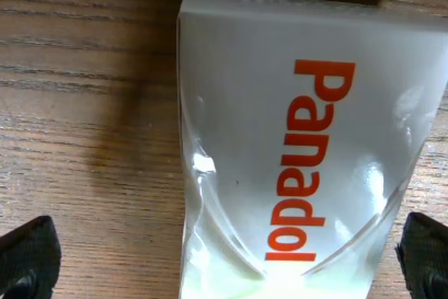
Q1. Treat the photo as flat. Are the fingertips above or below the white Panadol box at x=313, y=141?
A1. below

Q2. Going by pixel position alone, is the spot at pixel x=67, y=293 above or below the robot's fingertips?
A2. below

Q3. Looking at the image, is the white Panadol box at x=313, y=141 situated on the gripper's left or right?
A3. right

